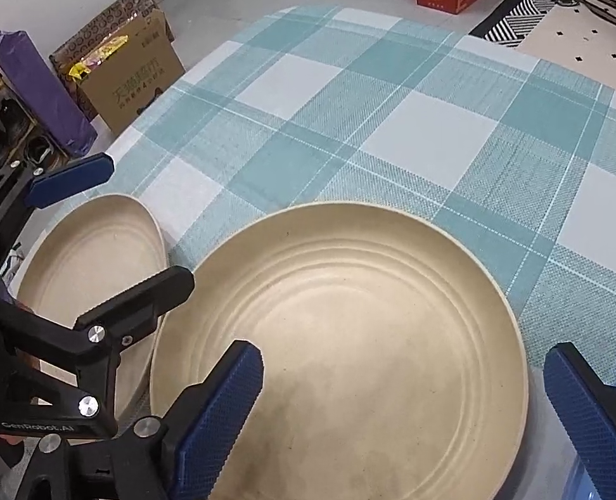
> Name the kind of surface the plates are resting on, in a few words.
A table with a cloth on it
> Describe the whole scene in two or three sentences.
Two empty beige plates sit on a cloth-covered table, with the bigger one in the middle and the other on the left. Black and blue gripper parts reach in from the left and right edges. Beyond the table, a cardboard box and other items stand on the floor.
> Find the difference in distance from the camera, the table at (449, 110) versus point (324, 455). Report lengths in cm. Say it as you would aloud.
Nine centimetres.
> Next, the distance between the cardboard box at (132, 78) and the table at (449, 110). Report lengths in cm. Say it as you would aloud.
One hundred twelve centimetres.
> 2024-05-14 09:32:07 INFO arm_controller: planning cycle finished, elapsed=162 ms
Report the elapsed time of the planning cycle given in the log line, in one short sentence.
The planning cycle took 162 ms.
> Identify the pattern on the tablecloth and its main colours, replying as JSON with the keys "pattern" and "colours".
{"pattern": "checked", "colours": ["teal", "white"]}
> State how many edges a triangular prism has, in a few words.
Nine edges
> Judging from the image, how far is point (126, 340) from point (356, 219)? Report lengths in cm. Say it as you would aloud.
Fourteen centimetres.
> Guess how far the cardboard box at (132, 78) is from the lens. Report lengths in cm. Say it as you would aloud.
One hundred five centimetres.
